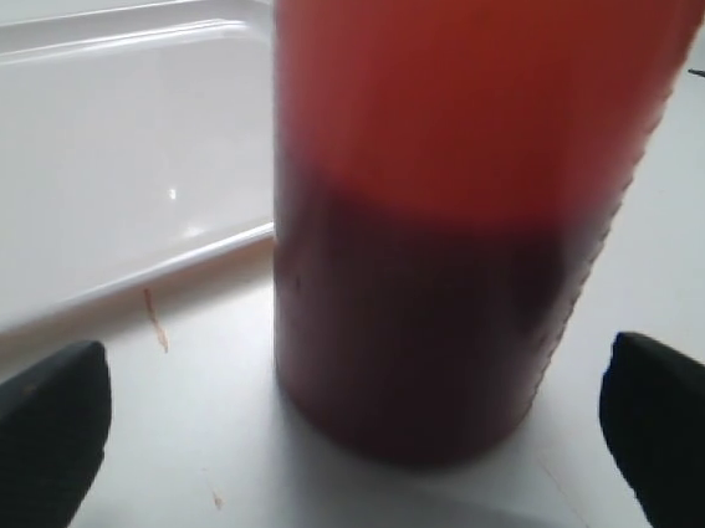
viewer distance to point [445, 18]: 3.0 inches
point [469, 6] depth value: 2.9 inches
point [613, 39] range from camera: 3.1 inches
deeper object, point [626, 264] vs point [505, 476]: point [626, 264]
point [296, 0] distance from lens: 3.5 inches
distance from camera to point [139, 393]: 6.1 inches
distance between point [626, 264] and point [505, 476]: 3.8 inches
